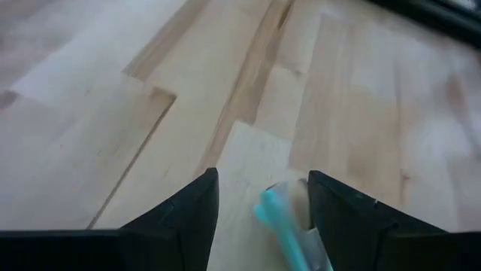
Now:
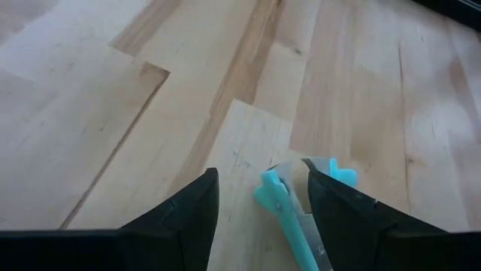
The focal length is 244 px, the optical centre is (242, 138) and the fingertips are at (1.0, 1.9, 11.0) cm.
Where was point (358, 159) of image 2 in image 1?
[354, 176]
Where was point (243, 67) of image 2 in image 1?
[245, 89]
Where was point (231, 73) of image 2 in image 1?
[233, 95]
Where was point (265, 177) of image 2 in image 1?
[265, 195]
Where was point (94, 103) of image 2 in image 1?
[108, 126]
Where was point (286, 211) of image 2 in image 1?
[284, 228]
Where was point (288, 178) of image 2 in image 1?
[287, 196]
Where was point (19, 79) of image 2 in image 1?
[43, 105]
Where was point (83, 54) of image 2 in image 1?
[98, 81]
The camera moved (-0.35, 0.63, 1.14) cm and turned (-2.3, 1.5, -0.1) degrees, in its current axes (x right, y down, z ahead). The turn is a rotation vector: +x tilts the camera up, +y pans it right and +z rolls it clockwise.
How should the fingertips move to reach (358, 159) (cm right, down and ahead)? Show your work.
In image 1: (354, 176)
Lens distortion: small
Corrected for the turn = (354, 176) rotated by (2.3, -1.5, 0.1) degrees = (346, 166)
Shift in x = 346 - 358 = -12 px
Pixels from centre = 346 - 242 = 104 px
Depth = (focal length * move right - pixels from centre * move ahead) / shift = (244 * (-0.35) - 104 * 1.14) / (-12) = (-85.4 - 118.56) / (-12) = -203.96 / (-12) = 17.0 cm
Right of the camera = (x - centre x) * depth / focal length = (358 - 242) * 17.0 / 244 = 8.1 cm
Down from the camera = (y - centre y) * depth / focal length = (159 - 138) * 17.0 / 244 = 1.5 cm
Offset = (right, down, depth) - fingertips = (8.1, 1.5, 17.0) - (1.0, 1.9, 11.0) = (7.1, -0.4, 6.0) cm
Would the fingertips close on that exact spot? no
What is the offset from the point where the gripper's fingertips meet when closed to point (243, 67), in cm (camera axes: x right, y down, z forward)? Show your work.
In image 1: (245, 89)
Lens distortion: small
Corrected for the turn = (245, 89) rotated by (2.3, -1.5, 0.1) degrees = (239, 79)
Shift in y = 79 - 67 = 12 px
Pixels from centre = 79 - 138 = -59 px
Depth = (focal length * move down - pixels from centre * move ahead) / shift = (244 * 0.63 - (-59) * 1.14) / 12 = (153.72 - (-67.26)) / 12 = 220.98 / 12 = 18.4 cm
Right of the camera = (x - centre x) * depth / focal length = (243 - 242) * 18.4 / 244 = 0.1 cm
Down from the camera = (y - centre y) * depth / focal length = (67 - 138) * 18.4 / 244 = -5.4 cm
Offset = (right, down, depth) - fingertips = (0.1, -5.4, 18.4) - (1.0, 1.9, 11.0) = (-0.9, -7.3, 7.4) cm
Would the fingertips close on that exact spot? no
